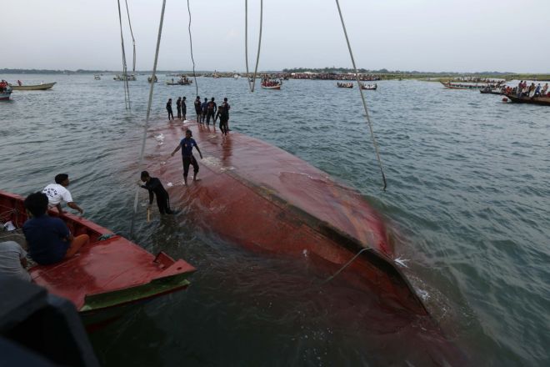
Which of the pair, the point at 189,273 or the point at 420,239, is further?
the point at 420,239

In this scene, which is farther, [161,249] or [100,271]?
[161,249]

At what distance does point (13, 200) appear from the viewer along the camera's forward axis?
802 centimetres

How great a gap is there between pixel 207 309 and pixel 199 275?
1.02 metres

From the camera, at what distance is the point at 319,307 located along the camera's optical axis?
5.87 metres

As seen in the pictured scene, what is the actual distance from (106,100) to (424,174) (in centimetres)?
5002

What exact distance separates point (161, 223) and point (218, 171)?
2933 mm

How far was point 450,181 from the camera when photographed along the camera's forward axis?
13.9m

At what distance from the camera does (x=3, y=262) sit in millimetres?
4324

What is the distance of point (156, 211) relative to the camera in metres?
9.57

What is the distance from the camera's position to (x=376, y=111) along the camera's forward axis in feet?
125

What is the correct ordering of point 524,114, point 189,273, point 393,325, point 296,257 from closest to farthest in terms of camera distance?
point 189,273 → point 393,325 → point 296,257 → point 524,114

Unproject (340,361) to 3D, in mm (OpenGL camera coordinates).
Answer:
(1103, -3001, -4973)

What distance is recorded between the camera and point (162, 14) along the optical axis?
6352 mm

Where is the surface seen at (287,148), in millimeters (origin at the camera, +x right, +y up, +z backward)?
(845, 2316, -19281)

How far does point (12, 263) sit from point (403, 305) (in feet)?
21.8

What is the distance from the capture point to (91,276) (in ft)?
16.4

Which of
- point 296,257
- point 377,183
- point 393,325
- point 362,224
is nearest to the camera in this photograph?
point 393,325

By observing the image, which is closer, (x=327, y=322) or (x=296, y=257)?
(x=327, y=322)

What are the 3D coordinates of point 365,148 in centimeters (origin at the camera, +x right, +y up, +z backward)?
(610, 239, -1988)

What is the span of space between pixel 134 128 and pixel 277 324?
22582 mm

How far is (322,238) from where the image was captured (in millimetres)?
6859

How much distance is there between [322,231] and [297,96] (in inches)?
2105
